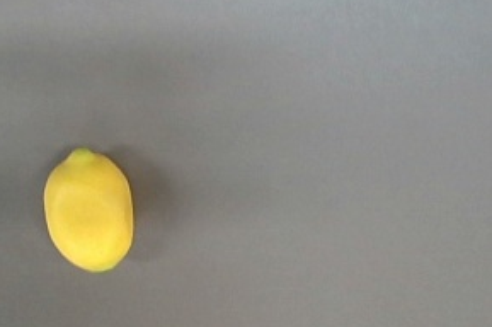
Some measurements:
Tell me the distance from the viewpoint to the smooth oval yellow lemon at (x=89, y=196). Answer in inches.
18.0 inches.
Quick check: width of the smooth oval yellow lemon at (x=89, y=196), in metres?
0.062 metres.
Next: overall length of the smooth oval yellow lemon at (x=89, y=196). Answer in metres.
0.089 metres.
